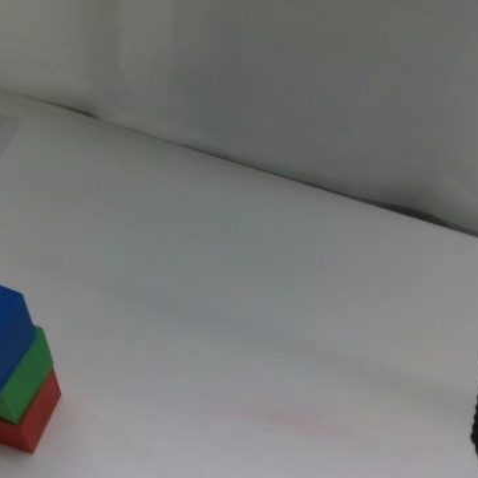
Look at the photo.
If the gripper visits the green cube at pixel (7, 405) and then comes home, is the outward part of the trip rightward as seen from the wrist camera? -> no
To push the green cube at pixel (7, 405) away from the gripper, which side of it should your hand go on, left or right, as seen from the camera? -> right
